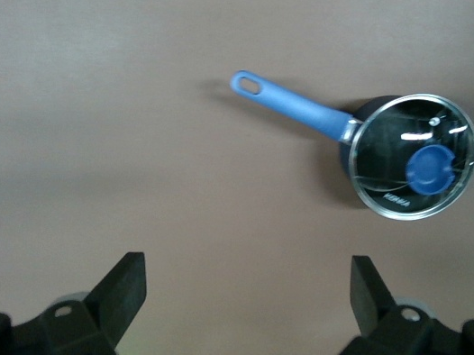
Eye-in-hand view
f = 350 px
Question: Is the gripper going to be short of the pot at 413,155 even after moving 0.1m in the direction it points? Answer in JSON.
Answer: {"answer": true}

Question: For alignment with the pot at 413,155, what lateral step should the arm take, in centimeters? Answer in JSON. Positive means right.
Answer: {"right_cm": 17.9}

